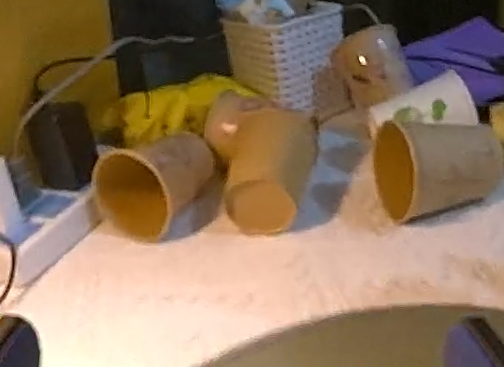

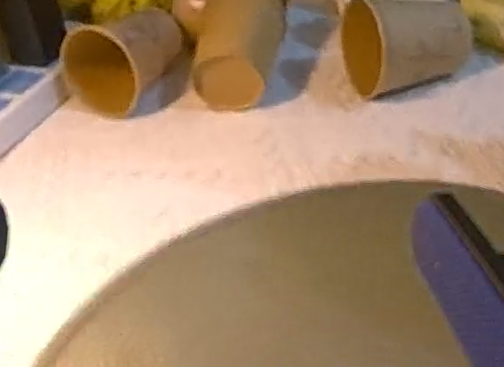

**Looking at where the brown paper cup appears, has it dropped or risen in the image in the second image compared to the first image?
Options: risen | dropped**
risen

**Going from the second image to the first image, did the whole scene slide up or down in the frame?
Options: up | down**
down

